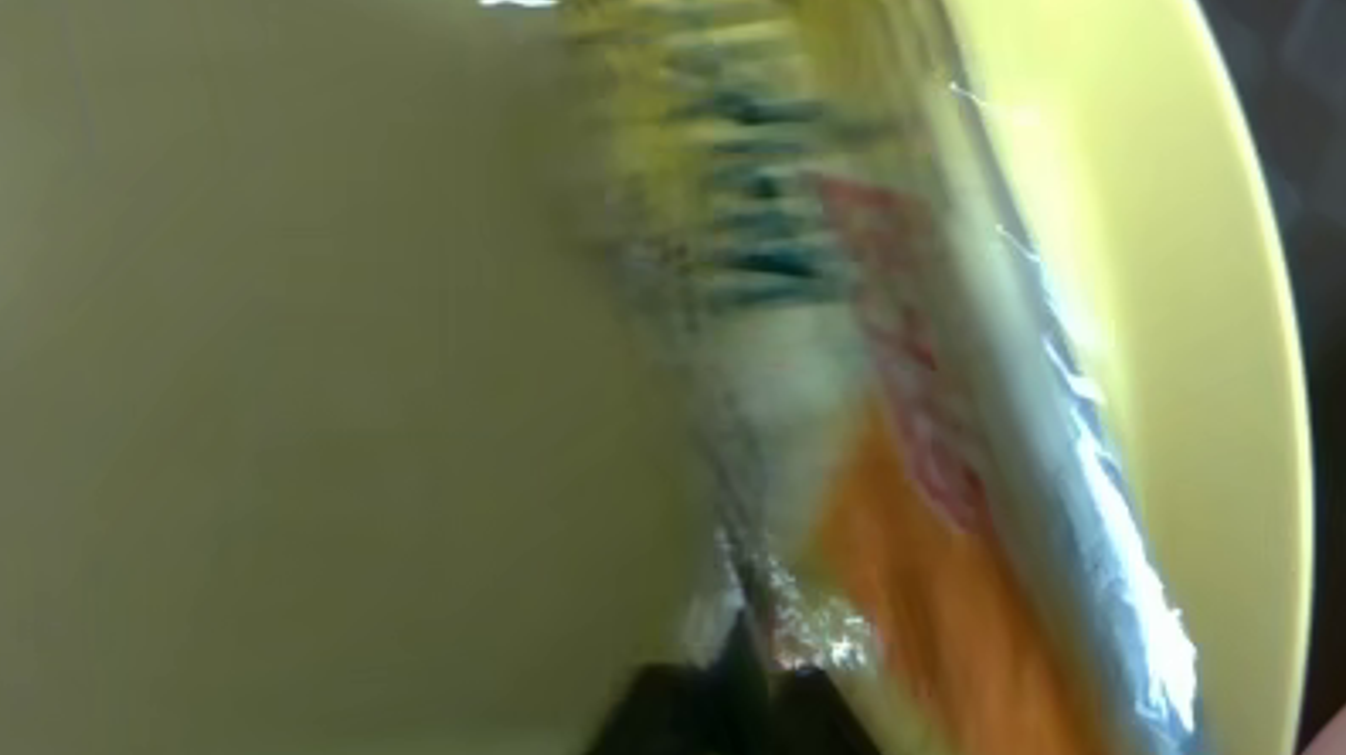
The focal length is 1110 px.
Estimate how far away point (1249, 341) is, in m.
0.103
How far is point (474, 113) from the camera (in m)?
0.103
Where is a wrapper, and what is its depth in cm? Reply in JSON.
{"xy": [936, 573], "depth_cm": 9.9}
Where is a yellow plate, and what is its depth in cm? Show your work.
Position in the image: (1089, 42)
Endpoints: (1051, 274), (1265, 195)
Apparent size = √((1265 - 1051)² + (274 - 195)²) = 228 px
Physical size ≈ 2.0 cm
Distance = focal length · physical size / apparent size = 1110 · 2.0 / 228 = 9.7 cm
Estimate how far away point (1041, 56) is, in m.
0.103
